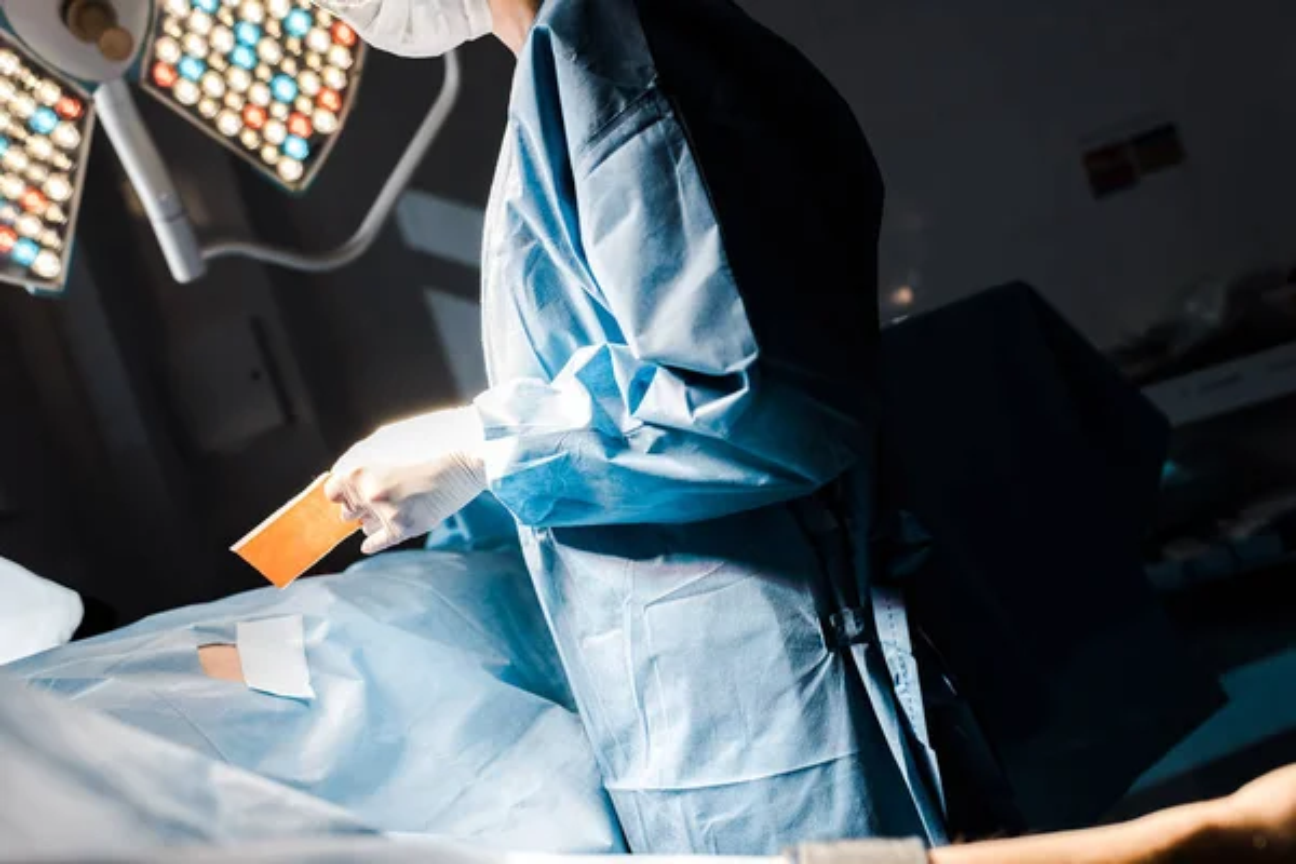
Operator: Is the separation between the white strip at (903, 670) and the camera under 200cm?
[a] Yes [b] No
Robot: [a] Yes
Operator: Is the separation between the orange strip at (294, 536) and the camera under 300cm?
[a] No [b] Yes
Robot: [b] Yes
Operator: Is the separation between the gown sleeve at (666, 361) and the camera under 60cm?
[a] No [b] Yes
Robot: [a] No
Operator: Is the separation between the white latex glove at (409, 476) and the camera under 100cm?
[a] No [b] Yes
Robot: [a] No
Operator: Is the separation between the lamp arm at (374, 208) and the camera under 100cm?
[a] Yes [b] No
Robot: [b] No
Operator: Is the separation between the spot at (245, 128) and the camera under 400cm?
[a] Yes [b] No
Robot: [a] Yes
